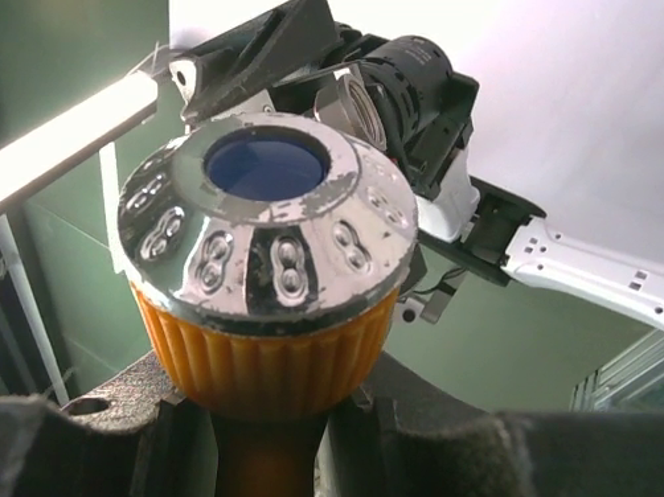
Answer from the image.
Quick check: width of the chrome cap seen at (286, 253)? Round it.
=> 4 centimeters
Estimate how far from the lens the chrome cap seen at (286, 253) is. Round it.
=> 6 centimeters
